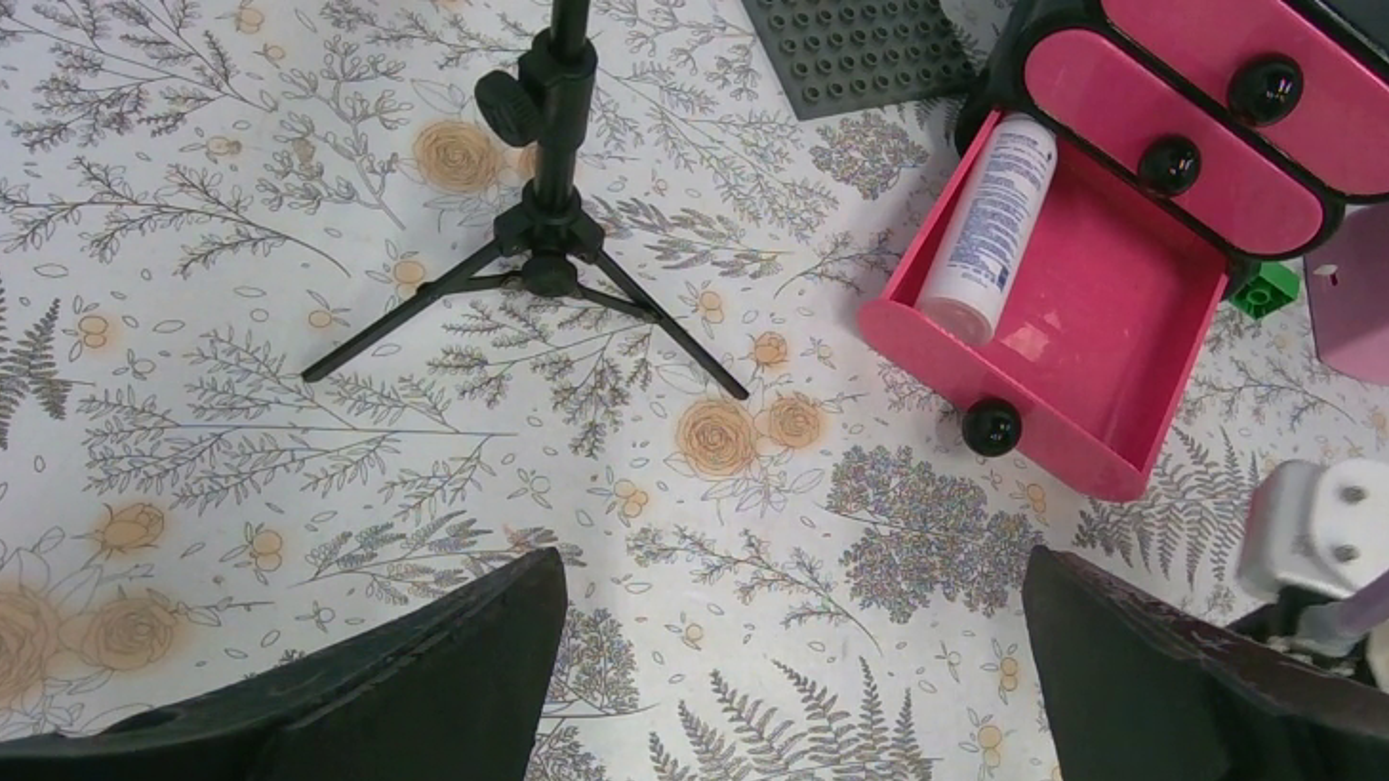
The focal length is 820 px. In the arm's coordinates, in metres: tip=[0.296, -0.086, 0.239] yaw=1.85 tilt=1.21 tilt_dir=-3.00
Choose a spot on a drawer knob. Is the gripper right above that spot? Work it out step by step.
Drawer knob: at (1264, 86)
Where the gripper would land: (620, 663)
Offset right in the image: about 0.238 m
Offset up in the image: about 0.242 m
Image right, in the arm's axes = (cos(yaw), sin(yaw)) = (cos(1.85), sin(1.85)) = (-0.276, 0.961)
Image up, in the arm's axes = (-sin(yaw), cos(yaw)) = (-0.961, -0.276)
Move = offset right * image right + offset up * image up = 0.238 * (-0.276, 0.961) + 0.242 * (-0.961, -0.276) = (-0.298, 0.162) m
Goal = tip + move = (0.296, -0.086) + (-0.298, 0.162) = (-0.002, 0.076) m
Distance to move = sqrt((-0.298)^2 + 0.162^2) = 0.339 m
Lined up (within 0.02 m)? 0.339 >= 0.02, so no
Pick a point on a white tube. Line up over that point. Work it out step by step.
White tube: at (961, 300)
Where the gripper would land: (620, 663)
Offset right in the image: about 0.145 m
Offset up in the image: about 0.175 m
Image right, in the arm's axes = (cos(yaw), sin(yaw)) = (cos(1.85), sin(1.85)) = (-0.276, 0.961)
Image up, in the arm's axes = (-sin(yaw), cos(yaw)) = (-0.961, -0.276)
Move = offset right * image right + offset up * image up = 0.145 * (-0.276, 0.961) + 0.175 * (-0.961, -0.276) = (-0.208, 0.091) m
Goal = tip + move = (0.296, -0.086) + (-0.208, 0.091) = (0.088, 0.005) m
Distance to move = sqrt((-0.208)^2 + 0.091^2) = 0.227 m
Already lined up (within 0.02 m)? 0.227 >= 0.02, so no
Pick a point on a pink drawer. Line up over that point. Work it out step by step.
Pink drawer: at (1096, 90)
Where the gripper would land: (620, 663)
Offset right in the image: about 0.202 m
Offset up in the image: about 0.280 m
Image right, in the arm's axes = (cos(yaw), sin(yaw)) = (cos(1.85), sin(1.85)) = (-0.276, 0.961)
Image up, in the arm's axes = (-sin(yaw), cos(yaw)) = (-0.961, -0.276)
Move = offset right * image right + offset up * image up = 0.202 * (-0.276, 0.961) + 0.280 * (-0.961, -0.276) = (-0.325, 0.117) m
Goal = tip + move = (0.296, -0.086) + (-0.325, 0.117) = (-0.029, 0.031) m
Distance to move = sqrt((-0.325)^2 + 0.117^2) = 0.345 m
Already lined up (within 0.02 m)? 0.345 >= 0.02, so no
